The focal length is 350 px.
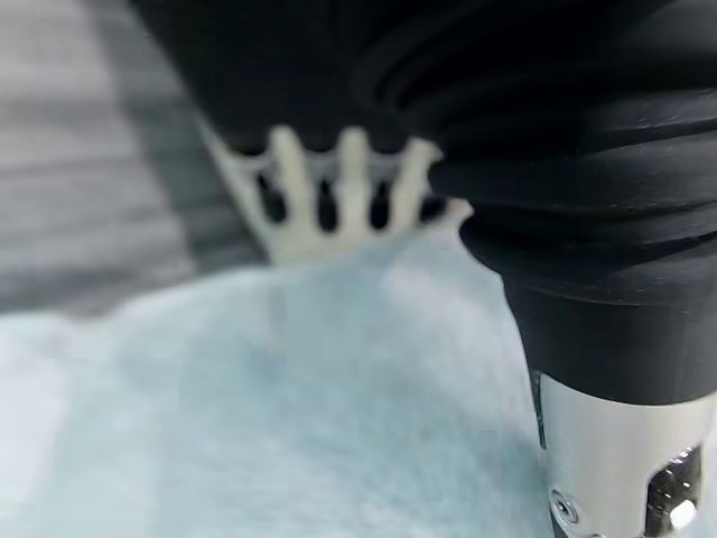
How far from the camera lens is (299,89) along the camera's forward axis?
86 mm

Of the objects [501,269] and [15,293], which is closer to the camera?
[501,269]

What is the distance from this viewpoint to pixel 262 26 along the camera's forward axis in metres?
0.07

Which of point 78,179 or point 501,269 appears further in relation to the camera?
point 78,179

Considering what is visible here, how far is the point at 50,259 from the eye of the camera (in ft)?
0.73

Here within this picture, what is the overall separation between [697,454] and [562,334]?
41 mm

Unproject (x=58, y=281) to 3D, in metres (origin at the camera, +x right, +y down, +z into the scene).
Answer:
(-0.192, -0.005, 0.219)

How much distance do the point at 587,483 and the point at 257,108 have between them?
124 millimetres

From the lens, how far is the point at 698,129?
0.05 meters

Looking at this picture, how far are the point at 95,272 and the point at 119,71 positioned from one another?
0.597 feet

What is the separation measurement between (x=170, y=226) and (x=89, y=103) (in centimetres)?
11.4

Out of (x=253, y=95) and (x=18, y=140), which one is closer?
(x=253, y=95)

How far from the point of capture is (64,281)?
22.1 cm

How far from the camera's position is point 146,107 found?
0.969 feet

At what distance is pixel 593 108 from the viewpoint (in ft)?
0.16

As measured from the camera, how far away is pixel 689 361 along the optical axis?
0.07 m

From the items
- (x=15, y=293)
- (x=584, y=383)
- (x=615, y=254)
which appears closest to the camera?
(x=615, y=254)

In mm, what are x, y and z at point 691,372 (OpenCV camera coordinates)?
(63, 16, 67)

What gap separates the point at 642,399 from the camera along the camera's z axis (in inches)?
2.80

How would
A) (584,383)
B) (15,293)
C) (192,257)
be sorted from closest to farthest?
(584,383)
(15,293)
(192,257)

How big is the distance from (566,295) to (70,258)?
284 millimetres

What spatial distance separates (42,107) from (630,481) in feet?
1.25

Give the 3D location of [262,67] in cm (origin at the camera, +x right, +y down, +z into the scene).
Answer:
(-2.3, -4.9, 7.7)
